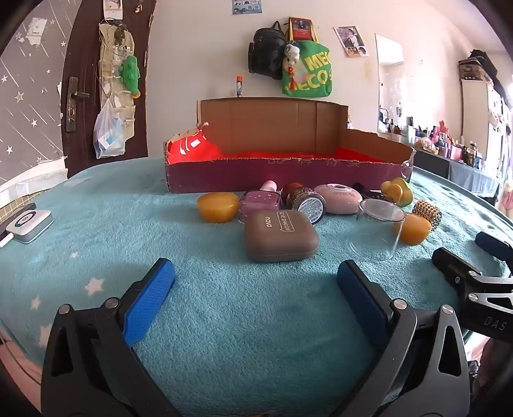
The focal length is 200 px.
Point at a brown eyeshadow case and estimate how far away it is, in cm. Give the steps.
Pixel: (275, 236)
Endpoints: (244, 237), (317, 234)
Apparent size = √((317 − 244)² + (237 − 234)²) = 73 px
Physical size ≈ 4.6 cm
Distance = focal length × physical size / apparent size = 200 × 4.6 / 73 = 12.6 cm
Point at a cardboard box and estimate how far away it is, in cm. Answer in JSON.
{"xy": [284, 141], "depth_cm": 46.3}
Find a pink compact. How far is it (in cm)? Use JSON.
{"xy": [342, 200], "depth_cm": 17.1}
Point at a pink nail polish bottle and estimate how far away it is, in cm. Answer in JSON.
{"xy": [264, 199], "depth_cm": 17.1}
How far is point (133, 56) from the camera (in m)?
0.76
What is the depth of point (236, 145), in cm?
45.7
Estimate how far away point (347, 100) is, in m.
1.16
